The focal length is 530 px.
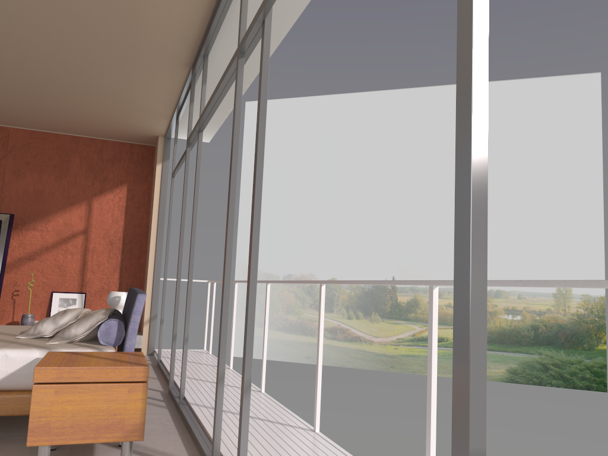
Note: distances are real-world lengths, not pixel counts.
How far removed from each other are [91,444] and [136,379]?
82 cm

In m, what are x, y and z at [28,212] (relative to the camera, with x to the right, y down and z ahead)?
(-3.95, -0.23, 7.57)

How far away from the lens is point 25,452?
3.06 metres

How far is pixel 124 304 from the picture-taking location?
535 centimetres

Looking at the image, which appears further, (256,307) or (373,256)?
(256,307)

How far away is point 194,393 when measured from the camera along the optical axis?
4.56 m

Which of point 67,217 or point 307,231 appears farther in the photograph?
point 307,231

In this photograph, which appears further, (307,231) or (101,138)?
(307,231)

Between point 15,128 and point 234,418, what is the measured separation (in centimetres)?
600

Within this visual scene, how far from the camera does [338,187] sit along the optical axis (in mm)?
24596

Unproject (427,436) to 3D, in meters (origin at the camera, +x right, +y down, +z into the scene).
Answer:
(0.54, 0.91, 2.31)

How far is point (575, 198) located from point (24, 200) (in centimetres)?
2024

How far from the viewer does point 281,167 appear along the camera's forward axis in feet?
84.3

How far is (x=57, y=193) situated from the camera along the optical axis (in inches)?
304

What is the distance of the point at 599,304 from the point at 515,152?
6.86m

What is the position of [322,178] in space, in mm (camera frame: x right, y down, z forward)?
(857, -2345, 24906)

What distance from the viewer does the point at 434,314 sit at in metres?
2.36

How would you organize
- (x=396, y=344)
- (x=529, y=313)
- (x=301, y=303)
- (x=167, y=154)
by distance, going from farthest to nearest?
(x=301, y=303) → (x=396, y=344) → (x=529, y=313) → (x=167, y=154)

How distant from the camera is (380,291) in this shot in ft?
76.5

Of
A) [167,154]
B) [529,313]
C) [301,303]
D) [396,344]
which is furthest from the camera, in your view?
[301,303]

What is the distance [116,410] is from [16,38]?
373 cm

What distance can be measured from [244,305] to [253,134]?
27.9 feet

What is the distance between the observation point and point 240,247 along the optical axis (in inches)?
1019
